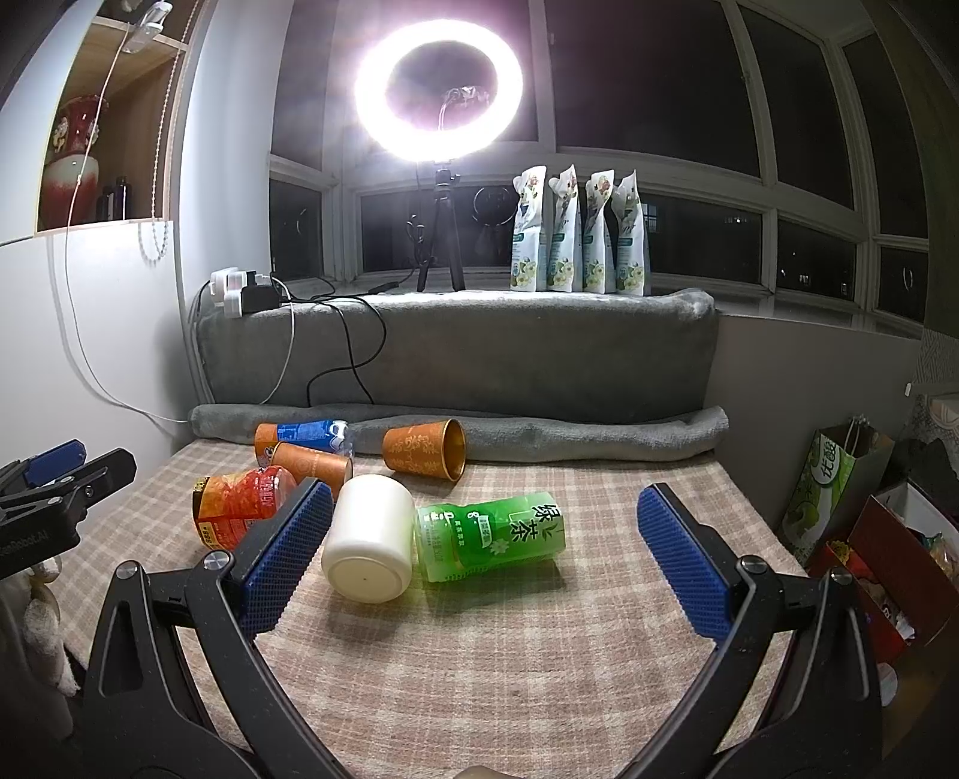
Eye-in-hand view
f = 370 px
If the camera photo were rotated 360 degrees, which side of the green cup at <492, 535> would the plain orange cup at <312, 463> appear on: left or right?
(a) left (b) right
=> a
Would a hand coming straight in from the right edge of the frame pass the plain orange cup at <312, 463>'s horizontal position before reaching the green cup at <492, 535>'s?
(a) yes (b) no
=> b
